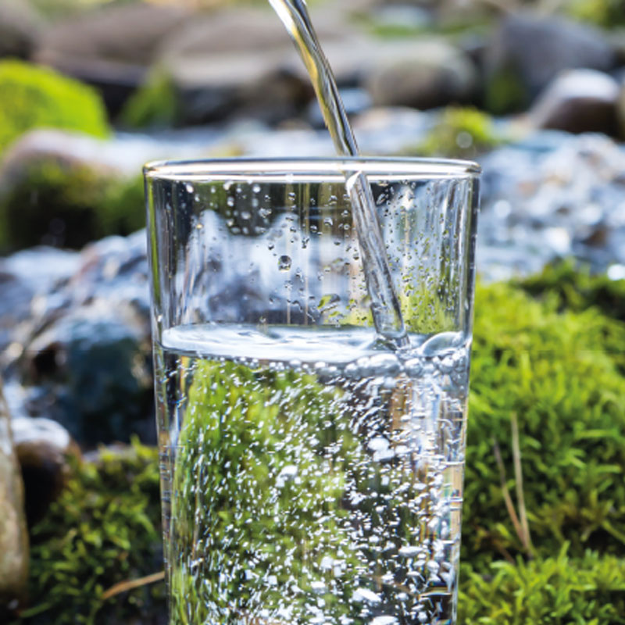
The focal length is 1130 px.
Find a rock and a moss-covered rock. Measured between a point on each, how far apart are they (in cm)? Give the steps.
Rock: at (91, 348), depth: about 84.1 cm
Moss-covered rock: at (458, 134), depth: about 144.2 cm
Difference across the image: about 43.1 cm
Depth difference = 144.2 - 84.1 = 60.1 cm
Total distance = sqrt(difference across the image^2 + depth difference^2) = sqrt(43.1^2 + 60.1^2) = 74.0 cm
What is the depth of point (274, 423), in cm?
43.2
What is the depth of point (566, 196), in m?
1.22
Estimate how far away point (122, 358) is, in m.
0.83
